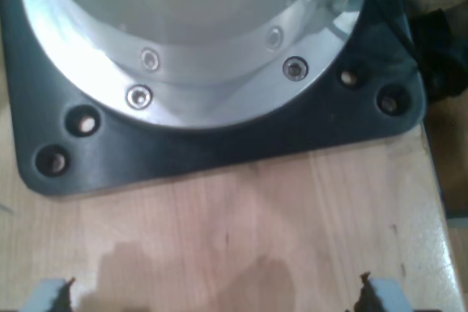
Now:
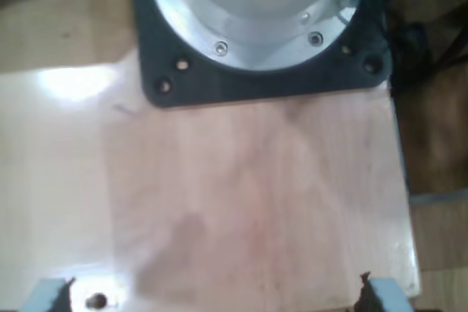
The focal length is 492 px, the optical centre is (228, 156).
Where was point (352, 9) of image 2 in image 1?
[354, 13]
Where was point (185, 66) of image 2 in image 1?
[90, 126]
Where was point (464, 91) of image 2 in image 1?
out of view
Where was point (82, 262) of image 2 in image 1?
out of view
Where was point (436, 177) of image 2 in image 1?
out of view
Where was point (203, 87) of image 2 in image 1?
[120, 159]
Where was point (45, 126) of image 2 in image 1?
out of view
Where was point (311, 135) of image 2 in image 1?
[301, 222]
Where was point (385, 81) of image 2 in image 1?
[418, 126]
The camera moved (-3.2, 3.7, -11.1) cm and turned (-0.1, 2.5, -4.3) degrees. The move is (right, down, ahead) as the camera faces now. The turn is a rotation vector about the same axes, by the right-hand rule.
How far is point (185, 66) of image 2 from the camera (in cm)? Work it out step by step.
Same point in image 1: (90, 126)
Lens distortion: small
Without the rotation = (90, 126) rotated by (0.1, -2.5, 4.3) degrees = (69, 114)
Parallax in x = 69 − 185 = -116 px
Pixels from centre = 69 − 228 = -159 px
Depth = (focal length × move right − pixels from centre × move ahead) ÷ parallax = (492 × (-3.2) − (-159) × (-11.1)) ÷ (-116) = (-1574.4 − 1764.9) ÷ (-116) = -3339.3 ÷ (-116) = 28.8 cm
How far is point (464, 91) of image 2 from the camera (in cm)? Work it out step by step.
Same point in image 1: out of view, so can't triangulate
Estimated depth ≈ 108.1 cm
